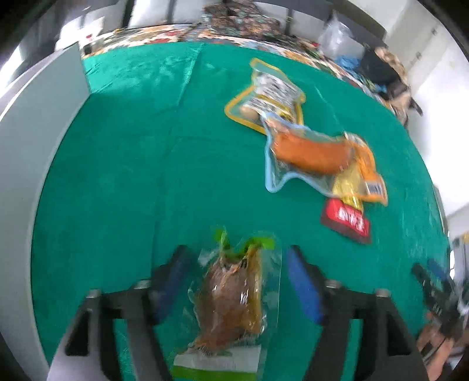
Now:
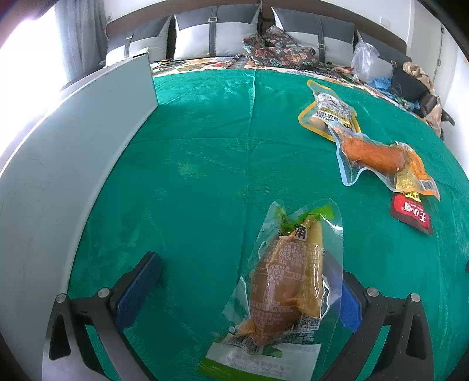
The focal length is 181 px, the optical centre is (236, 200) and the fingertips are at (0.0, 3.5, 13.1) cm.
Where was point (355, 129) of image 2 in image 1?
[295, 119]
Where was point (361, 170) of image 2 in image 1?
[288, 177]
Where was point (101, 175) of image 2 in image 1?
[36, 190]
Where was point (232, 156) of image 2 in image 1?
[146, 160]
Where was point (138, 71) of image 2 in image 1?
[69, 65]
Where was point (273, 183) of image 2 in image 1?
[185, 192]
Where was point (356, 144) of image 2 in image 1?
[290, 142]
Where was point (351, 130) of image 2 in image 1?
[290, 121]
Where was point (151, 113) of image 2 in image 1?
[82, 105]
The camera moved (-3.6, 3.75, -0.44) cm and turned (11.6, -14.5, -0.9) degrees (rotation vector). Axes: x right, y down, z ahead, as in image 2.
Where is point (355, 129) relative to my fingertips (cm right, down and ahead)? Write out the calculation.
Same point in image 1: (295, 119)
Lens distortion: too large to triangulate
Depth ≈ 18.6 cm
Right of the camera ≈ 15.5 cm
Down from the camera ≈ -9.4 cm
From the fingertips = (right, down, depth) − fingertips = (15.5, -9.4, 18.6) − (0.0, 3.5, 13.1) = (15.5, -12.9, 5.5) cm
Between the fingers? no
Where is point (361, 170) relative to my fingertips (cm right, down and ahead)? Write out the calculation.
Same point in image 1: (288, 177)
Lens distortion: too large to triangulate
Depth ≈ 13.9 cm
Right of the camera ≈ 11.8 cm
Down from the camera ≈ -2.8 cm
From the fingertips = (right, down, depth) − fingertips = (11.8, -2.8, 13.9) − (0.0, 3.5, 13.1) = (11.8, -6.3, 0.8) cm
Between the fingers? no
